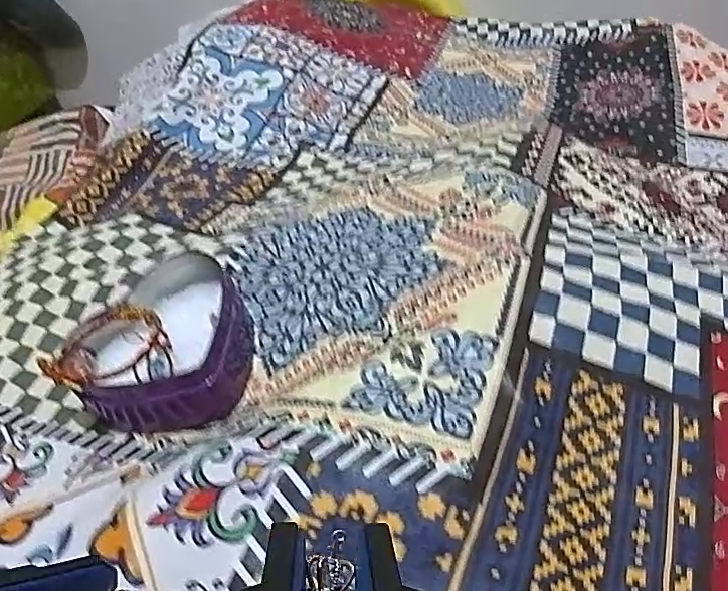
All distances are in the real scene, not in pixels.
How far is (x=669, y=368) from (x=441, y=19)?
0.677 metres

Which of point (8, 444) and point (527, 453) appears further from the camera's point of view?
point (8, 444)

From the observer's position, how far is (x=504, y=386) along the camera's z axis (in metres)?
0.241

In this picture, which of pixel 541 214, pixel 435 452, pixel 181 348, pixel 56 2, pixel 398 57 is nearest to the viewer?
pixel 435 452

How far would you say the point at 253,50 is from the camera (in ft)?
2.061

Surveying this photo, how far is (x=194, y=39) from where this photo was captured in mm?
647

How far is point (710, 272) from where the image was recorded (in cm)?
30.3

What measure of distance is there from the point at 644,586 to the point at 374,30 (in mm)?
705

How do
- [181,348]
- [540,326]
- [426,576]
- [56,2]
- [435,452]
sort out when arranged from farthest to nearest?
[56,2]
[181,348]
[540,326]
[435,452]
[426,576]

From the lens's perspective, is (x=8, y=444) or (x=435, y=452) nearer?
(x=435, y=452)

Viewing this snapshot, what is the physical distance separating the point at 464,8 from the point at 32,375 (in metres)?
1.293

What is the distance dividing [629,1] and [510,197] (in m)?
1.156

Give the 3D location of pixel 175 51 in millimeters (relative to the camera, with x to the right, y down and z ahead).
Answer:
(-207, -284, 650)

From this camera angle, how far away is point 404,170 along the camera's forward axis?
17.28 inches

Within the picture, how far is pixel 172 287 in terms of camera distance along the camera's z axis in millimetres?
339

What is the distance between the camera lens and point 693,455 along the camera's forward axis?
220 millimetres

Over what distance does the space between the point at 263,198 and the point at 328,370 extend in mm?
271

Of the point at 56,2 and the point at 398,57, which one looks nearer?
the point at 398,57

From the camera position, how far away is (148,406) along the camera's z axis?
10.75 inches

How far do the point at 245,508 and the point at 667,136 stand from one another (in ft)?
1.770

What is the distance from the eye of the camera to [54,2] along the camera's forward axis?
1.407m

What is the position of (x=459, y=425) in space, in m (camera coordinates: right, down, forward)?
(0.036, 0.048, 0.228)

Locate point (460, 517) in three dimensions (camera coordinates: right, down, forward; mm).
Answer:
(34, 75, 202)
